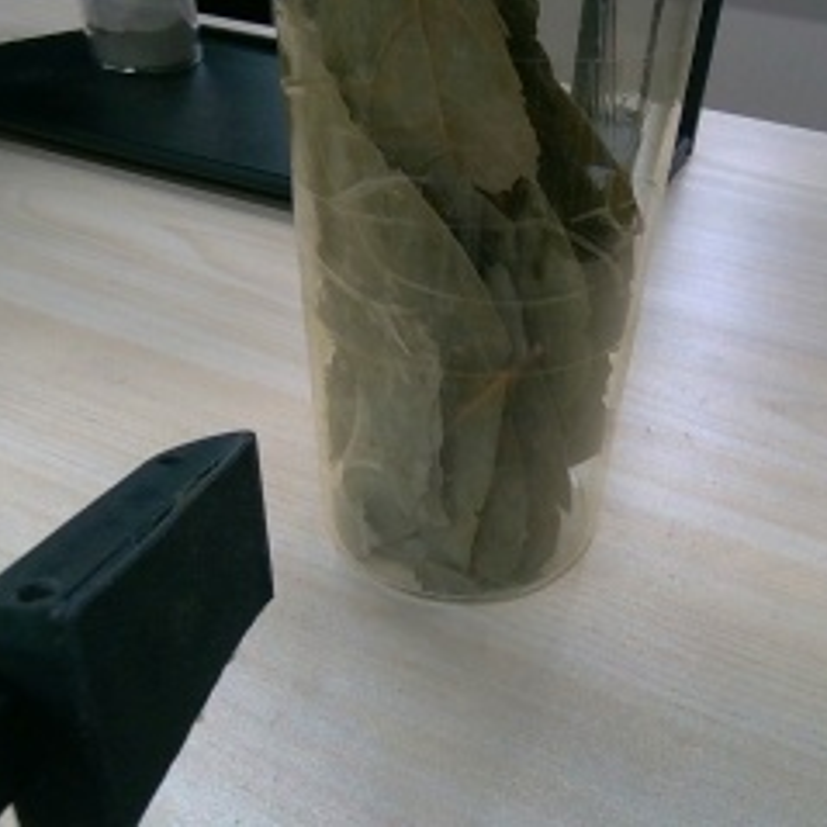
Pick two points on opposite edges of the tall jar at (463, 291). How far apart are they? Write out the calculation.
Real size ≈ 5.9 cm
Edge pixels: (306, 306), (637, 275)
Size in the image = √((637 - 306)² + (306 - 275)²) = 332 px
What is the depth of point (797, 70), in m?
1.506
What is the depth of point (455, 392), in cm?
13.1
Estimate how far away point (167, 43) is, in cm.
41.5
